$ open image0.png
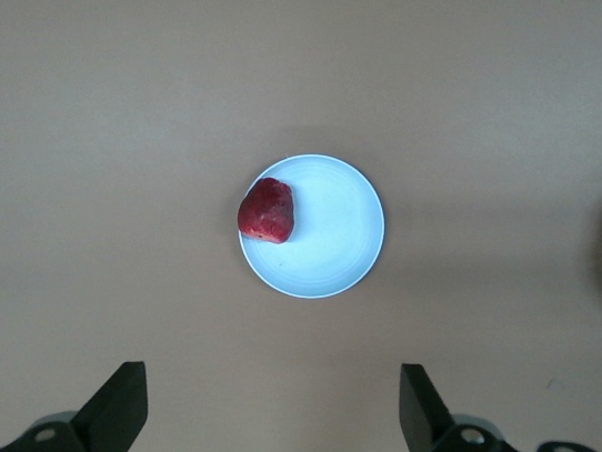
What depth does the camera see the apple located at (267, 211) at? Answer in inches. 21.2
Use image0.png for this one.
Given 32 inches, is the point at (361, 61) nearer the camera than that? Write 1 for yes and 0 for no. 1
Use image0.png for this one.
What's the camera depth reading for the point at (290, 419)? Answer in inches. 25.6
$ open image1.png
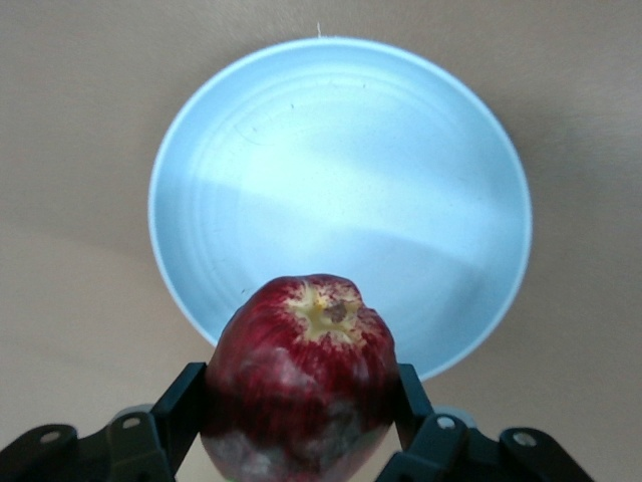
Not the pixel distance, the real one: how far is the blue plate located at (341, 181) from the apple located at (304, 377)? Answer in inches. 4.9
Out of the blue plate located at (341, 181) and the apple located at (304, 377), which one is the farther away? blue plate
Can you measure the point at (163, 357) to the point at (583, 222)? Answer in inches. 11.3
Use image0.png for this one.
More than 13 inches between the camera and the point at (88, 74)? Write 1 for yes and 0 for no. 1
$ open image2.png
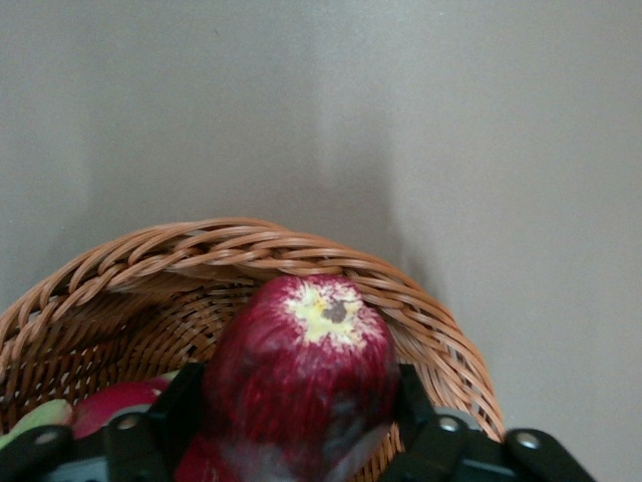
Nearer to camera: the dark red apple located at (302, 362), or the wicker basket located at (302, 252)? dark red apple
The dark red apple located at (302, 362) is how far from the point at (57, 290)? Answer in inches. 3.5
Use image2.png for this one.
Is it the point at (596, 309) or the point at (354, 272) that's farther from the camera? point at (596, 309)
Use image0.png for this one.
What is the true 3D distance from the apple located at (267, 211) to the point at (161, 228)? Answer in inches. 7.0
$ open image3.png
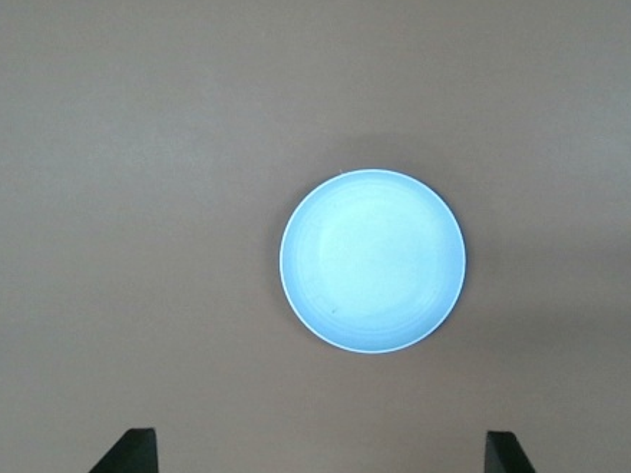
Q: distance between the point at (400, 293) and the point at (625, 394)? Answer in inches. 11.3
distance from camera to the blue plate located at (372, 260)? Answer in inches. 24.0
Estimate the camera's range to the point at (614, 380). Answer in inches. 23.8
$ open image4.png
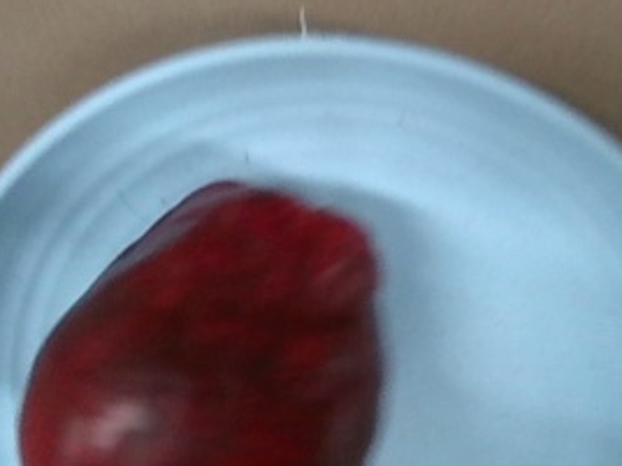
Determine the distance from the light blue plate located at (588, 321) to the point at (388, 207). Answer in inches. 2.2
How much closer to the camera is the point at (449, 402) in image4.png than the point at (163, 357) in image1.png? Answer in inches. 2.4
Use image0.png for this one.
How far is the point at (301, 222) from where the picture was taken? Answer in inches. 23.8
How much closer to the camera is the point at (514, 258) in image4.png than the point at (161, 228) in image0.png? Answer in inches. 15.9
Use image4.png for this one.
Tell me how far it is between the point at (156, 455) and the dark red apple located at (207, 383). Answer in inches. 0.7
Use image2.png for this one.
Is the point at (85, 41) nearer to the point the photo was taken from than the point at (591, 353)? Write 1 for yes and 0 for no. 1
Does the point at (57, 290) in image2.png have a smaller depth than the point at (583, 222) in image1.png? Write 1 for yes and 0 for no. 1
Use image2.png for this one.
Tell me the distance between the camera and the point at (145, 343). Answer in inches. 7.8
